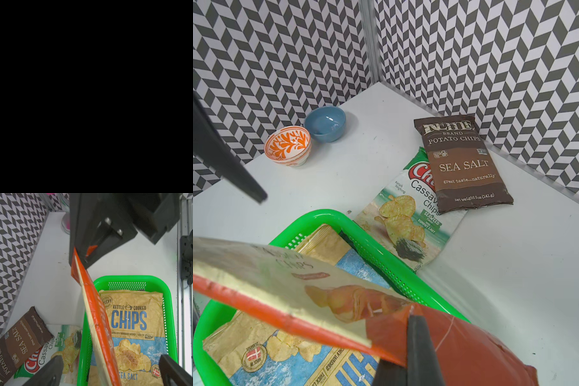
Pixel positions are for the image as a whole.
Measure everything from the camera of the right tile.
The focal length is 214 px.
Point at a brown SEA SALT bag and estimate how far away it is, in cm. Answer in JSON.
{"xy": [460, 163], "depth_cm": 50.7}
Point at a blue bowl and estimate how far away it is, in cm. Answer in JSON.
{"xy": [325, 123], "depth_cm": 62.5}
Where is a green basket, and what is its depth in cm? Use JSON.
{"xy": [201, 335], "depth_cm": 30.3}
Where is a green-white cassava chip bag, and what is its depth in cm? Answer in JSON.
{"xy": [406, 214], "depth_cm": 48.3}
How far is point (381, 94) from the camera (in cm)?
71.8
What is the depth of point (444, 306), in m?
0.301
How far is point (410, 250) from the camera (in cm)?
43.9
